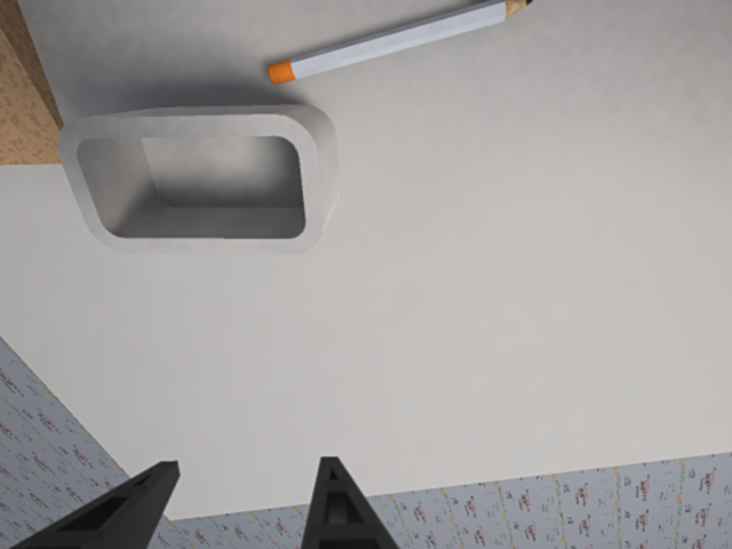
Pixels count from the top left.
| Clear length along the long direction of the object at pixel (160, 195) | 99 millimeters |
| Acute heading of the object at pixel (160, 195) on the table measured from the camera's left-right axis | 1 deg |
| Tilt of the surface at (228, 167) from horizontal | 0 deg |
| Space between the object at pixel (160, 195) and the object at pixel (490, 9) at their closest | 10 millimeters |
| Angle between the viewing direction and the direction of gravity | 28 deg |
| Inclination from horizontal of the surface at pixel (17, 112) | 13 deg |
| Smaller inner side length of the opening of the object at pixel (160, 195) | 46 millimeters |
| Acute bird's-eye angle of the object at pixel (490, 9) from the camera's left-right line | 14 deg |
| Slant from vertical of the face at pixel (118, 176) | 0 deg |
